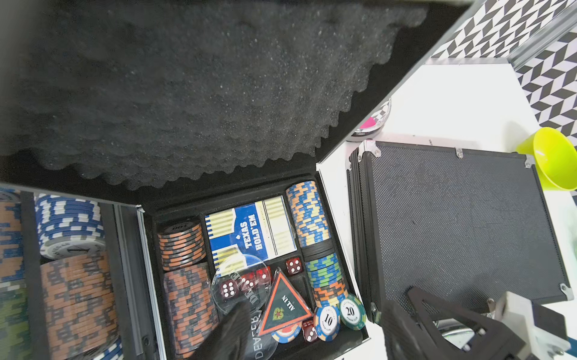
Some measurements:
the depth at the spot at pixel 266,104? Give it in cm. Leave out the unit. 12.1
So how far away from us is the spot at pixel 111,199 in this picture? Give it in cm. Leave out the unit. 16.0
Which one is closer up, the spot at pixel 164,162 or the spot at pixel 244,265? spot at pixel 164,162
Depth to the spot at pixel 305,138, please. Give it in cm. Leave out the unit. 20.0
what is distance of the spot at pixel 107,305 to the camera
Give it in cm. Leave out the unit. 16.0
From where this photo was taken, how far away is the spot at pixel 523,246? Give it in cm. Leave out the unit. 27.7
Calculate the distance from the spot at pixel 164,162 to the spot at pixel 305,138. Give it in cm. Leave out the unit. 12.3
